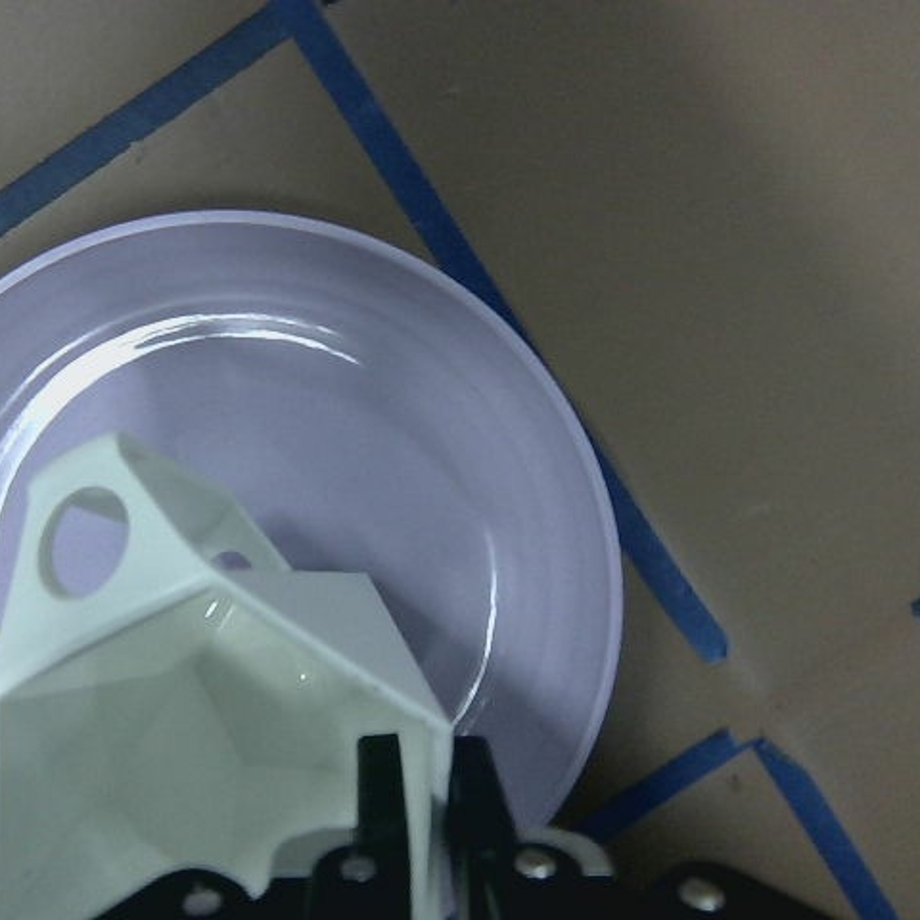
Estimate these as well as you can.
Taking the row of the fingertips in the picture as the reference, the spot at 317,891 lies below it.
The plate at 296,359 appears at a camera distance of 9.4 inches.
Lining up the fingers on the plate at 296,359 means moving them 1.2 inches to the left and 3.0 inches up.
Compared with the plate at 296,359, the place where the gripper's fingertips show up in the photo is lower.
